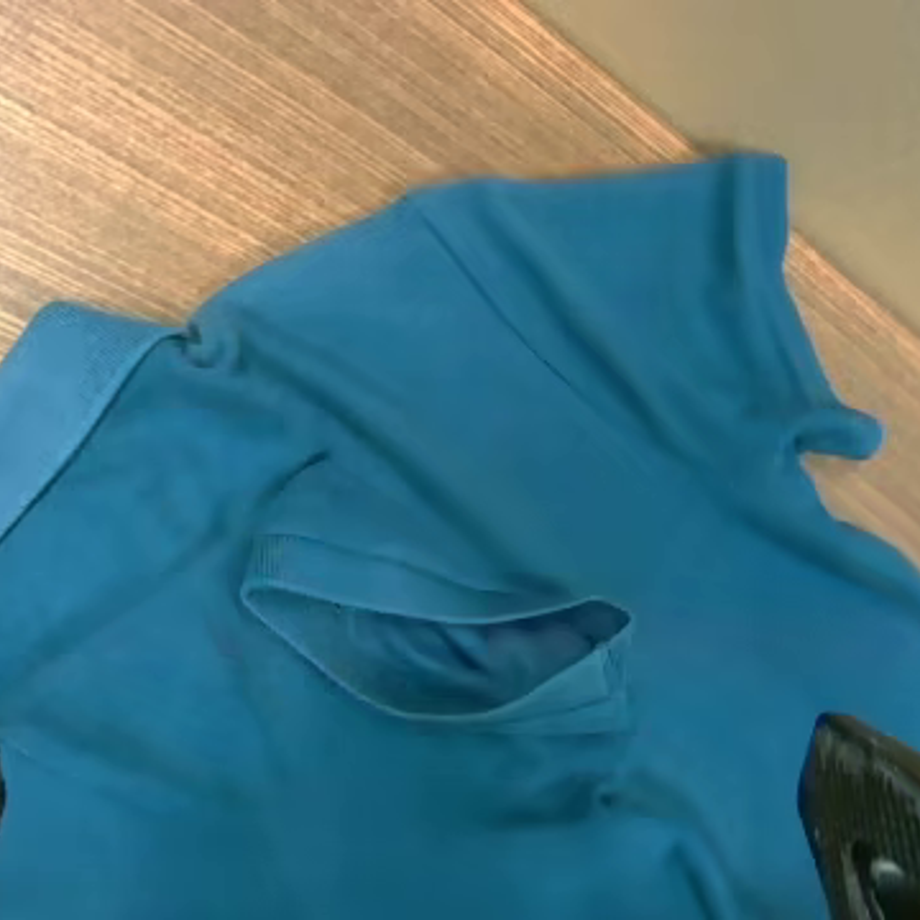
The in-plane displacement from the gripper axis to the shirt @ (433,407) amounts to 10 millimeters to the right and 53 millimeters down.
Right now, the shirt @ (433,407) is 239 millimeters from the gripper tips.
